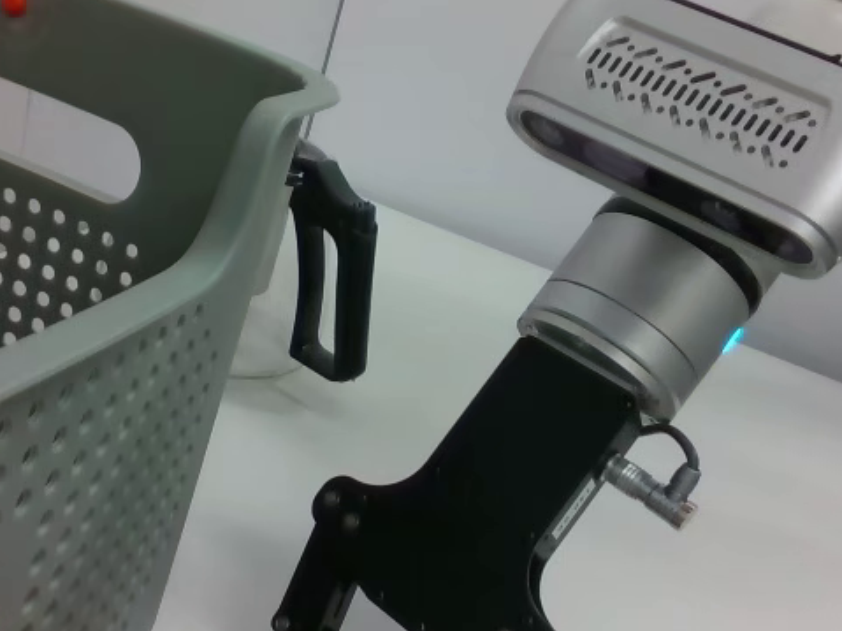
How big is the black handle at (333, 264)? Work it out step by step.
Real size ≈ 10.9 cm
Endpoints: (333, 160), (333, 380)
Size in pixels = 380 - 160 = 220 px
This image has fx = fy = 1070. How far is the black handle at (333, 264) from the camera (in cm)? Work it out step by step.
Distance from the camera = focal length · real size / size in pixels = 1070 · 10.9 / 220 = 53.0 cm
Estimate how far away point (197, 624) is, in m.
0.378
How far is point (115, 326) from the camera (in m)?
0.207
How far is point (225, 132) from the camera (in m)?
0.324
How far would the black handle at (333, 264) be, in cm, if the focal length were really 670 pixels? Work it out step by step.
Distance from the camera = focal length · real size / size in pixels = 670 · 10.9 / 220 = 33.2 cm
